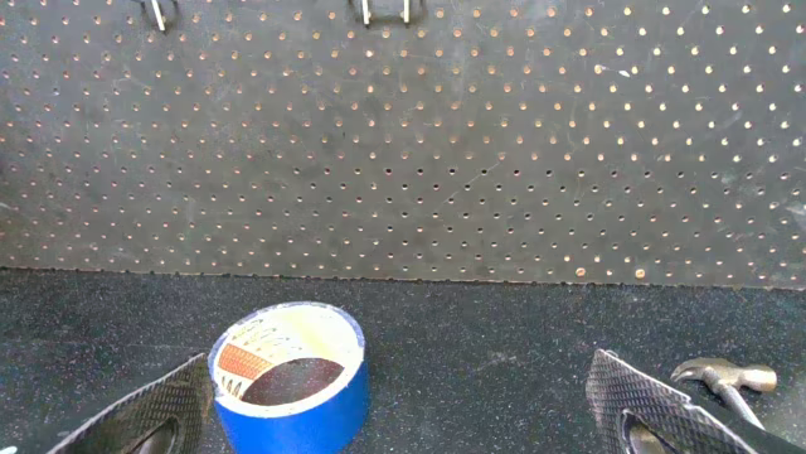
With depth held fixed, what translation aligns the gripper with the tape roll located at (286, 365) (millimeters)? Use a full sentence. Move the gripper 85 mm to the left and 152 mm down.
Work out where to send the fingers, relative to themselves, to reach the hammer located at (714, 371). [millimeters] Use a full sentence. I'd say 204 mm to the right, 134 mm down and 123 mm forward.
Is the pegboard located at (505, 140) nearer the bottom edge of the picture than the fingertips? No.
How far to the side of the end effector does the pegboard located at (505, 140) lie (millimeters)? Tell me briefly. Approximately 77 mm to the right.
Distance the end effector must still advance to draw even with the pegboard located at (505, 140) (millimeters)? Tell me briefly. Looks like 245 mm.
